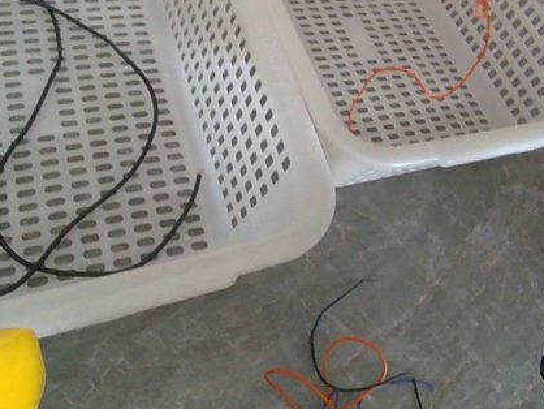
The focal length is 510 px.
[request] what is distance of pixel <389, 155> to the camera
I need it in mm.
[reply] 268mm.
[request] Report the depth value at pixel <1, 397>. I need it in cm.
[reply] 8.7cm.
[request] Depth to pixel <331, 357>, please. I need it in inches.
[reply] 12.7in.
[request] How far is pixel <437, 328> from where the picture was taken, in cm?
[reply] 34.9cm.
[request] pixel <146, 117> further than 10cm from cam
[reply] Yes.
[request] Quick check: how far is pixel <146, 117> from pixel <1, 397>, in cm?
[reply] 29.2cm.
